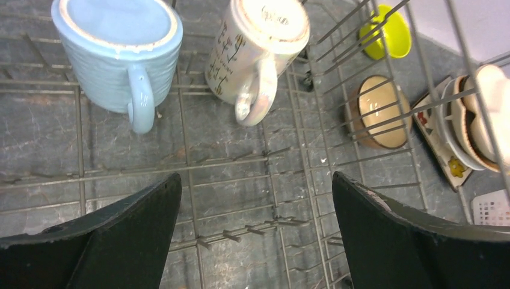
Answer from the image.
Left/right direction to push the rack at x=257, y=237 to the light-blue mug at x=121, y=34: left.
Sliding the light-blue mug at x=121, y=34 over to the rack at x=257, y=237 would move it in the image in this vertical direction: down.
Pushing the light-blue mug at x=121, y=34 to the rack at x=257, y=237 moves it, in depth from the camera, farther
